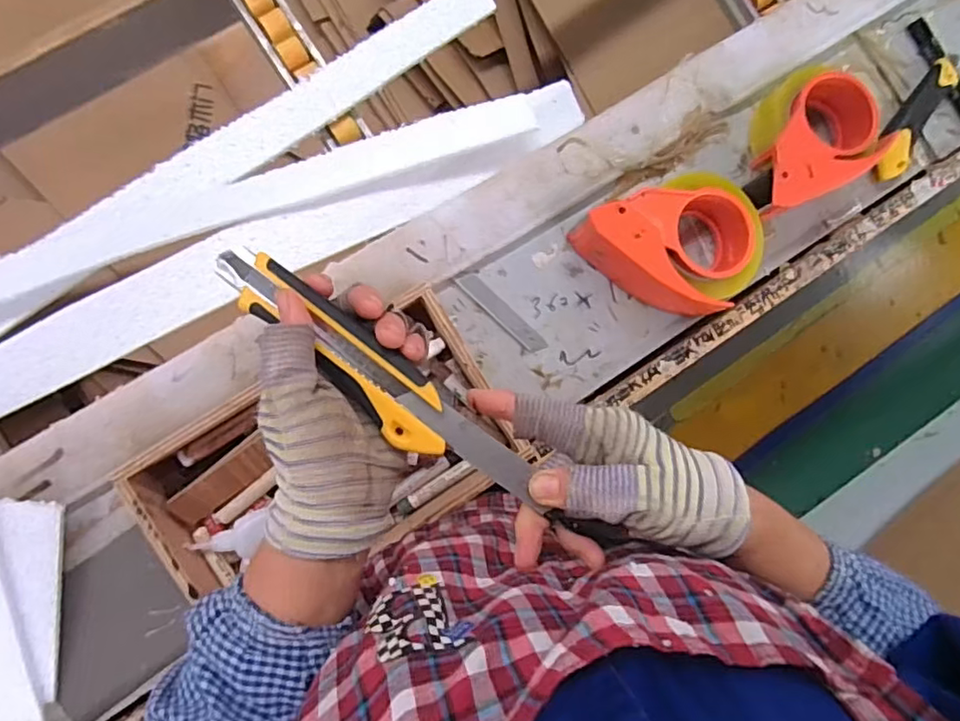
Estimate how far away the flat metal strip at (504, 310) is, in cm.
54.5
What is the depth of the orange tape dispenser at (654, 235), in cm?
54.0
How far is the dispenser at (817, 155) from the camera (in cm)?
56.4
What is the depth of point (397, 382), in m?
0.30
